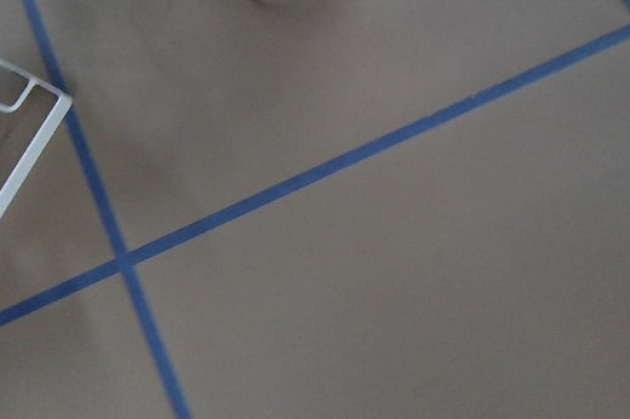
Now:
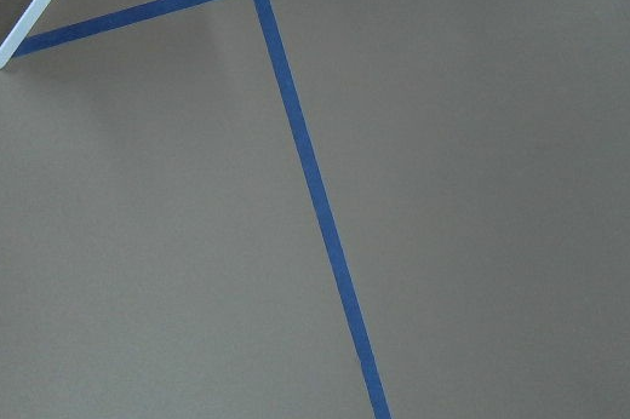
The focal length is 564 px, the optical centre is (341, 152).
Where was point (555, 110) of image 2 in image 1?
[423, 345]
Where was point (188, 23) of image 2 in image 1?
[65, 312]
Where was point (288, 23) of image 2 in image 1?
[157, 298]
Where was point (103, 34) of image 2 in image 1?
out of view
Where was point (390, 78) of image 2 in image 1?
[257, 336]
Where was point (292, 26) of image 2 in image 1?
[160, 299]
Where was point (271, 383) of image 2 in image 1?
out of view
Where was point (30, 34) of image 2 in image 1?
out of view
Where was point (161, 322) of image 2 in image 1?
out of view
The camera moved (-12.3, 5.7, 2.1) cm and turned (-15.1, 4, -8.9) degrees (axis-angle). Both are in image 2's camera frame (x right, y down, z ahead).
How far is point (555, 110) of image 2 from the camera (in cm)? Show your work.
Match in image 1: (423, 345)
Lens distortion: small
Without the rotation = (423, 345) rotated by (15.1, -4, 8.9) degrees = (362, 196)
Shift in x = 362 - 555 = -193 px
Pixels from centre = 362 - 341 = 21 px
Depth = (focal length * move right - pixels from centre * move ahead) / shift = (564 * (-12.3) - 21 * 2.1) / (-193) = (-6937.2 - 44.1) / (-193) = -6981.3 / (-193) = 36.2 cm
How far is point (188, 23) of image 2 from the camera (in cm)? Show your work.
Match in image 1: (65, 312)
Lens distortion: small
Without the rotation = (65, 312) rotated by (15.1, -4, 8.9) degrees = (13, 115)
Shift in x = 13 - 188 = -175 px
Pixels from centre = 13 - 341 = -328 px
Depth = (focal length * move right - pixels from centre * move ahead) / shift = (564 * (-12.3) - (-328) * 2.1) / (-175) = (-6937.2 - (-688.8)) / (-175) = -6248.4 / (-175) = 35.7 cm
